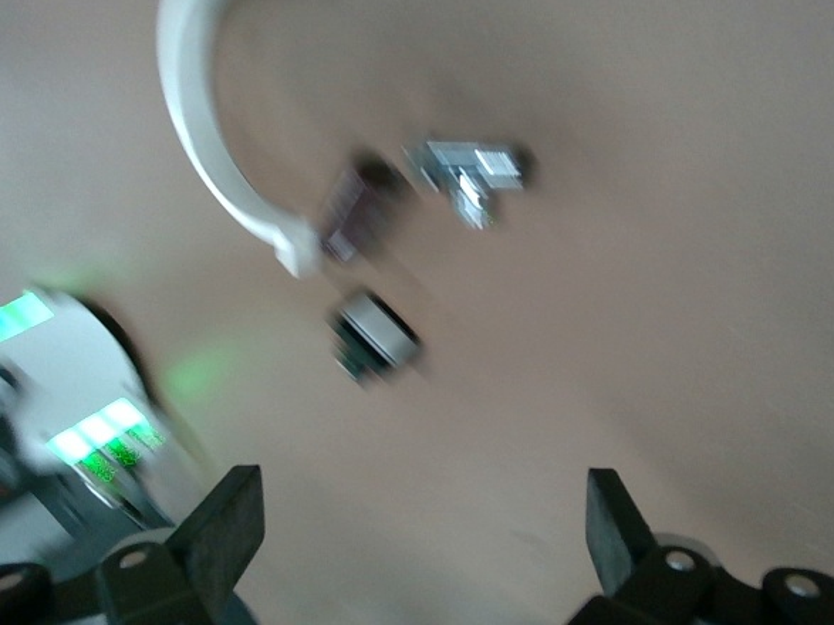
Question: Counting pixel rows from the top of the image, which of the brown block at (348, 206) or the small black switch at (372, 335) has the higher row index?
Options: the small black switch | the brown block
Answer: the small black switch

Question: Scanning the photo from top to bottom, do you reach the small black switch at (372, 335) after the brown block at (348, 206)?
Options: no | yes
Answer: yes

